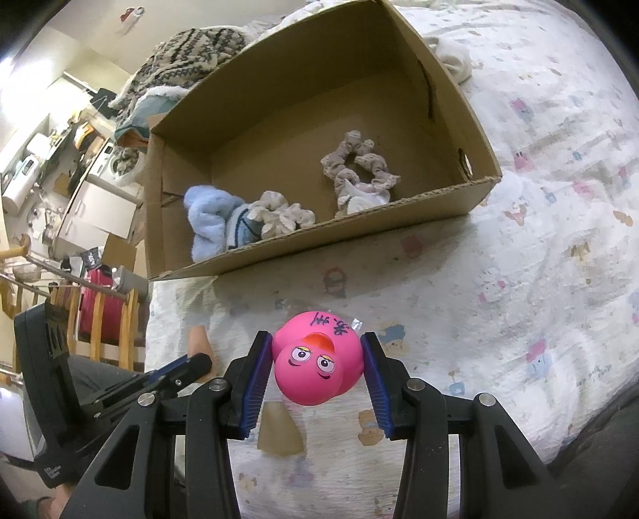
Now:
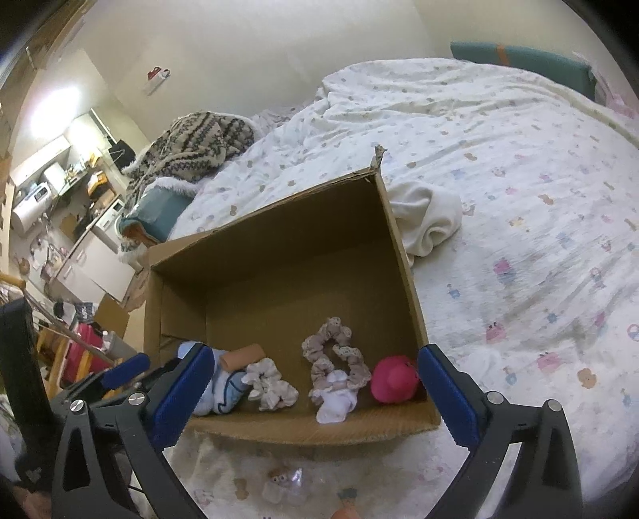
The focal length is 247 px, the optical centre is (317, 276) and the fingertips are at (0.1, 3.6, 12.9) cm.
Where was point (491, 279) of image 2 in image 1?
[509, 113]
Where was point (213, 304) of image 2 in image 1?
[219, 160]
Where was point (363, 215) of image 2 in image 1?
[373, 39]
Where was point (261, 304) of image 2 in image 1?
[271, 144]
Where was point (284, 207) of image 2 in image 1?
[289, 34]
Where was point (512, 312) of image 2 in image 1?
[536, 145]
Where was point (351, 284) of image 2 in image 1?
[367, 107]
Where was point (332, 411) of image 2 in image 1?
[364, 202]
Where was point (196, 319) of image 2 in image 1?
[202, 178]
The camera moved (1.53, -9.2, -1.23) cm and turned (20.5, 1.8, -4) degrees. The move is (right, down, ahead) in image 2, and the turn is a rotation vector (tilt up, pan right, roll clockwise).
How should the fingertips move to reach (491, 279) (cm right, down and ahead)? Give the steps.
In image 1: (509, 113)
Lens distortion: too large to triangulate
Depth ≈ 21.5 cm
Right of the camera ≈ 18.5 cm
Down from the camera ≈ 0.3 cm
Offset = (right, down, depth) - fingertips = (18.5, 0.3, 21.5) - (0.1, 3.6, 12.9) = (18.4, -3.3, 8.6) cm
If I closed now, would that point be between the fingertips? no
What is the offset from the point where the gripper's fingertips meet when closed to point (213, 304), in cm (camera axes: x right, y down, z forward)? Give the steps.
In image 1: (219, 160)
Lens distortion: too large to triangulate
Depth ≈ 32.8 cm
Right of the camera ≈ -14.8 cm
Down from the camera ≈ 3.9 cm
Offset = (right, down, depth) - fingertips = (-14.8, 3.9, 32.8) - (0.1, 3.6, 12.9) = (-14.9, 0.3, 19.9) cm
If I closed now, would that point be between the fingertips? no
